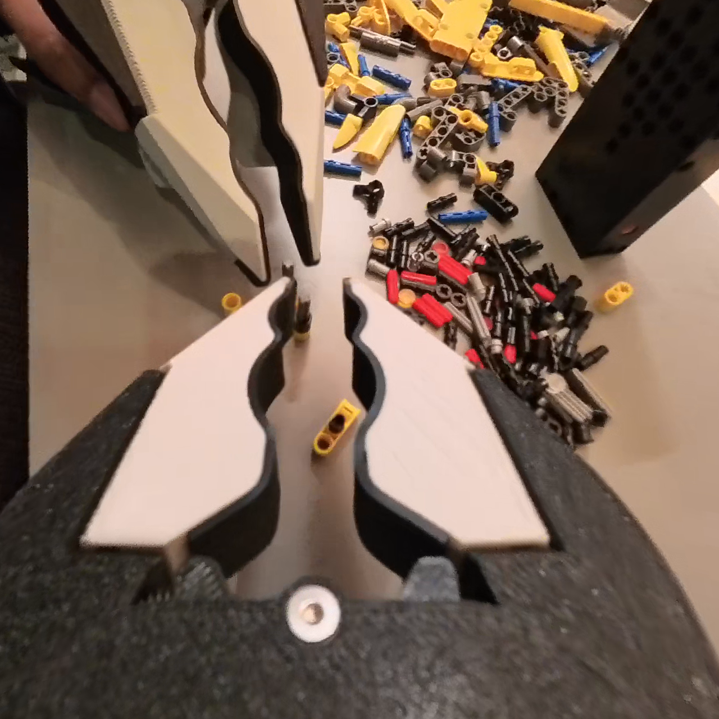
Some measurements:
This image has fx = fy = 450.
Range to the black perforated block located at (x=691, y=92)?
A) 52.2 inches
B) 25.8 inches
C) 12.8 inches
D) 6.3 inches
D) 6.3 inches
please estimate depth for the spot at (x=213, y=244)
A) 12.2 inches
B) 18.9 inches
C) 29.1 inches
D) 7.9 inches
D) 7.9 inches
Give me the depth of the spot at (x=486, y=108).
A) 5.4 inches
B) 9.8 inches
B) 9.8 inches
